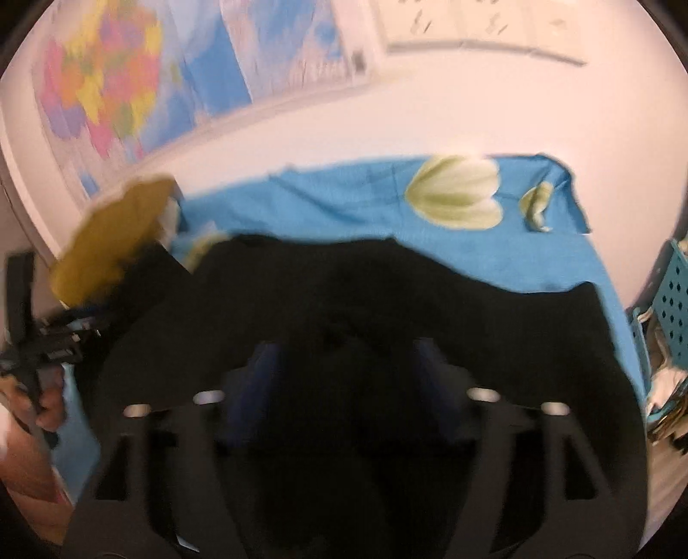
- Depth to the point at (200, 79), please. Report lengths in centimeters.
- 26.2 centimeters
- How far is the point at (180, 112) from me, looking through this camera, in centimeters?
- 30.4 centimeters
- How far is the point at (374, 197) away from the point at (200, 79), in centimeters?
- 32.0 centimeters
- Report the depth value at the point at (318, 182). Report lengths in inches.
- 14.2 inches
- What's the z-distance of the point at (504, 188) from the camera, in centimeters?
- 29.9 centimeters
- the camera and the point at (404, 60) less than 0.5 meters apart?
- Yes
